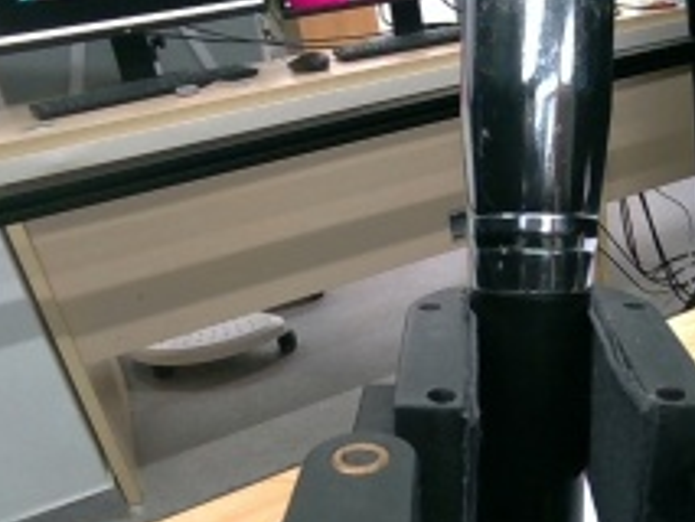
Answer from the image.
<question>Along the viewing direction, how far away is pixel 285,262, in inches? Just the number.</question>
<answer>57.9</answer>
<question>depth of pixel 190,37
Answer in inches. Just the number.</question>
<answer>73.8</answer>
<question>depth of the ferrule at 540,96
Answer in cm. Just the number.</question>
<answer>9.2</answer>
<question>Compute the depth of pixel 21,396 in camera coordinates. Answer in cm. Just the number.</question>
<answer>134.8</answer>
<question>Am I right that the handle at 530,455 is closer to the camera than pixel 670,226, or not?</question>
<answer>Yes</answer>
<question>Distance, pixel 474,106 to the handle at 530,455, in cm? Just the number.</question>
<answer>4.9</answer>
